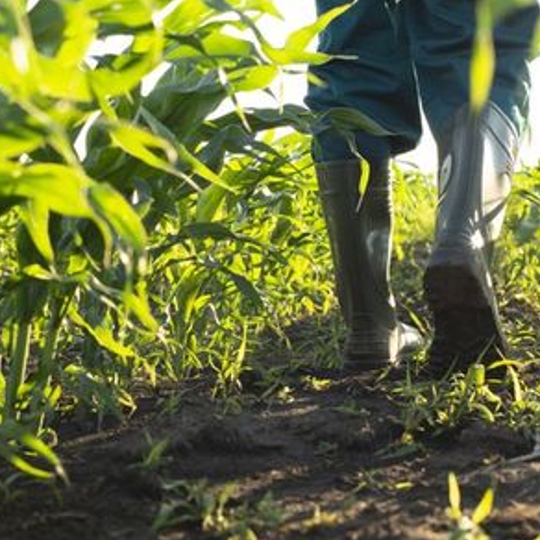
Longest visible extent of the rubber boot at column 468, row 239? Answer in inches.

Approx. 14.8 inches.

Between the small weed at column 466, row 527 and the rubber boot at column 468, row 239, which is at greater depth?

The rubber boot.

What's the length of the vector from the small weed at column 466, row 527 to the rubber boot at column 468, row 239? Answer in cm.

Approx. 91.3 centimetres.

